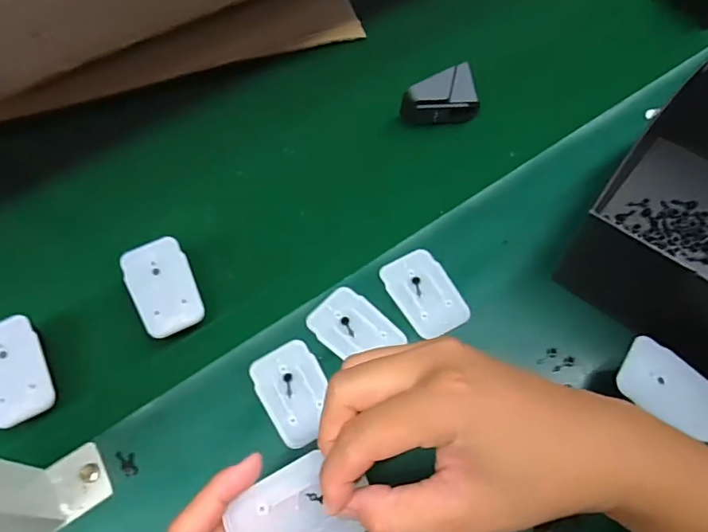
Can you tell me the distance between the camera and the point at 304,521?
0.244 m

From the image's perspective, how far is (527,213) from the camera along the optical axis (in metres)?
0.400

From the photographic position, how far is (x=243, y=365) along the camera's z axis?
0.361 meters

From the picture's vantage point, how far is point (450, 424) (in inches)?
7.96

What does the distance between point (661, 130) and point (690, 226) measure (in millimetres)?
94

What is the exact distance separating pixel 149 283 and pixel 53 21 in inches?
14.24

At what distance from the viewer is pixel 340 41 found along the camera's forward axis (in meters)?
0.540

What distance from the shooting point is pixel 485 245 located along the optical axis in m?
0.398

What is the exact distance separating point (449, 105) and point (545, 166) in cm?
10.3

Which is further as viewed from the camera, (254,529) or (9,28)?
(9,28)

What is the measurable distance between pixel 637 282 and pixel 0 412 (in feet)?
1.436

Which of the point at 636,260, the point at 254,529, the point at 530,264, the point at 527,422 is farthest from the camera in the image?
the point at 530,264

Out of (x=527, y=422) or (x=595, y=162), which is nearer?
(x=527, y=422)

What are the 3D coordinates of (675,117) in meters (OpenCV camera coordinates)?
(0.264, -0.122, 0.419)

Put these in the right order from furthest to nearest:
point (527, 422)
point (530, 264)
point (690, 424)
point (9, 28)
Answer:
point (9, 28) > point (530, 264) > point (690, 424) > point (527, 422)

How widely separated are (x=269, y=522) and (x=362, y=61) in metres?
0.437

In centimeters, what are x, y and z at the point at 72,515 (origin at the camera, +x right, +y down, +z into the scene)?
(-17.5, 15.5, 31.8)

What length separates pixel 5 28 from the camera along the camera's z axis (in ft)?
1.716

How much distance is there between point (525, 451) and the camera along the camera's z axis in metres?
0.210

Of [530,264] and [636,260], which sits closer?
[636,260]

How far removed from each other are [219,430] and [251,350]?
0.188 feet

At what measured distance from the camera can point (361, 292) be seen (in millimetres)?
383

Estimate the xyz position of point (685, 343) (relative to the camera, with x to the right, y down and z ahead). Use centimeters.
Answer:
(22.0, 5.2, 33.9)
